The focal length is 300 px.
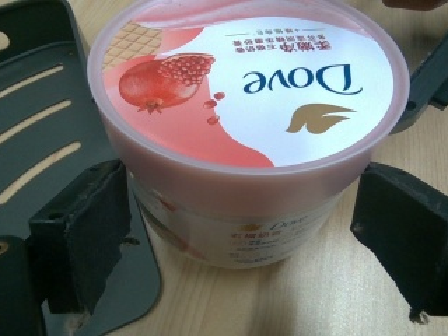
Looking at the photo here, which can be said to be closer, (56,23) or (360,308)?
(360,308)

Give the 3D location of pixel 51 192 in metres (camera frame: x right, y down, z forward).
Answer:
(-0.100, 0.014, 0.172)

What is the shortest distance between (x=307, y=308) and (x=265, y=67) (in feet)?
0.361

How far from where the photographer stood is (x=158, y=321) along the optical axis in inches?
5.36

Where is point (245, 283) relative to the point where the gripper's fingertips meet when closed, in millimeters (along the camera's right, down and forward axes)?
(4, 47, 31)

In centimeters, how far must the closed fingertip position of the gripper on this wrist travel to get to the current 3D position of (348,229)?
7.6

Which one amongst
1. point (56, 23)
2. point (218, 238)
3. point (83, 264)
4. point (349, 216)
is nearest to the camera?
point (83, 264)

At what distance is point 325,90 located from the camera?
0.256 feet

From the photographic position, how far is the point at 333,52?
0.086m

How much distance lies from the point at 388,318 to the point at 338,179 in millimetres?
100

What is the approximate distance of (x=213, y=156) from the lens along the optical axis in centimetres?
6.7

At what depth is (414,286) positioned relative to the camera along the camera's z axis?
69 millimetres

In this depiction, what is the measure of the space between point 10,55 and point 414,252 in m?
0.280

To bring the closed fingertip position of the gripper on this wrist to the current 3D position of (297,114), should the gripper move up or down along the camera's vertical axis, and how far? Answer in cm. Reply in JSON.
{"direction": "up", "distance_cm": 2.0}

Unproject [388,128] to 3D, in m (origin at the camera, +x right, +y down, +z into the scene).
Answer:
(0.039, -0.009, 0.073)

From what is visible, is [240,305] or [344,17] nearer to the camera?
[344,17]

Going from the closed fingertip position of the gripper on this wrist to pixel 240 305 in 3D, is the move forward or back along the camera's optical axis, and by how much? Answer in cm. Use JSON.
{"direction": "forward", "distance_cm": 2.6}

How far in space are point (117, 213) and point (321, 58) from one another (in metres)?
0.073

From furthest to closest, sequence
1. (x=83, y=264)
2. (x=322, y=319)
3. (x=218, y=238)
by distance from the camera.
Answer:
1. (x=322, y=319)
2. (x=218, y=238)
3. (x=83, y=264)

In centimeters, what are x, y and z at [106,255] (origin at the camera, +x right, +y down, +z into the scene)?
(-3.2, 2.4, 8.2)

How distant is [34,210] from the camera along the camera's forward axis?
16.6 cm

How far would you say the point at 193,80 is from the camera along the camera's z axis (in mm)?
79

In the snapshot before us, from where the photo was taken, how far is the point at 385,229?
0.246 feet

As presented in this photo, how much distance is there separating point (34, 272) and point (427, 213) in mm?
82

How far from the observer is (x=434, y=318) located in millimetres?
126

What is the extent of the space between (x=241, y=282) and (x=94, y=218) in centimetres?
9.1

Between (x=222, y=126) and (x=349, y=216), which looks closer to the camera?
(x=222, y=126)
